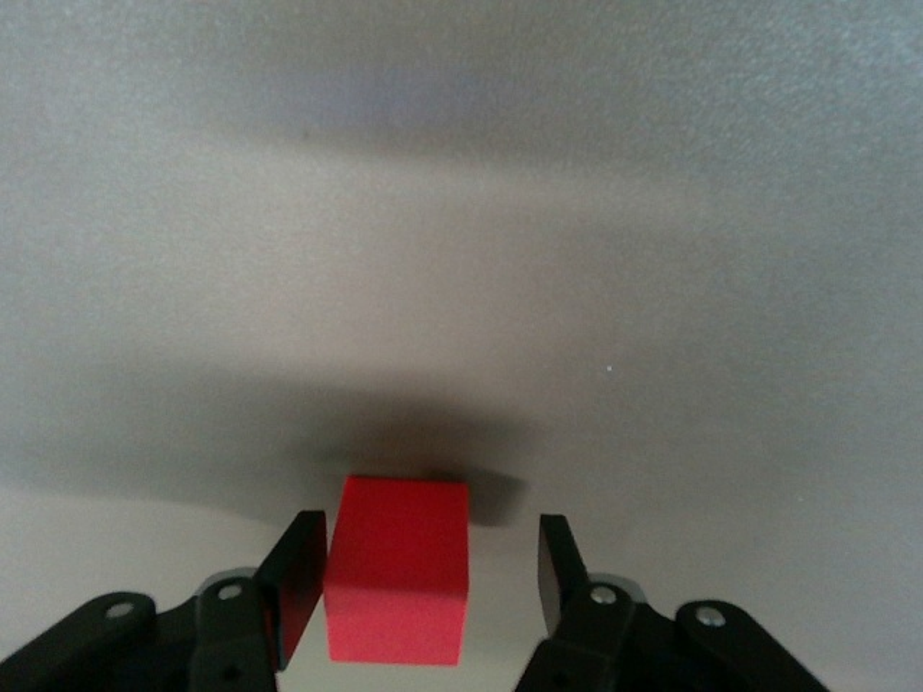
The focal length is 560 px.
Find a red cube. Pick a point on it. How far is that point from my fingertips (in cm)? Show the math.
Where the fingertips would meet: at (430, 563), depth ≈ 16.4 cm
Red cube: at (395, 580), depth ≈ 12.8 cm
Ahead = object depth − fingertip depth = 12.8 − 16.4 = -3.6 cm
Right of the fingertips ≈ -0.6 cm
Down from the fingertips ≈ -1.0 cm
Distance = √(ahead² + right² + down²) = √((-3.6)² + (-0.6)² + (-1.0)²) = 3.8 cm
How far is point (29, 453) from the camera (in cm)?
14.4
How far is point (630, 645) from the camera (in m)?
0.105
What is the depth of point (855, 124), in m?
0.101
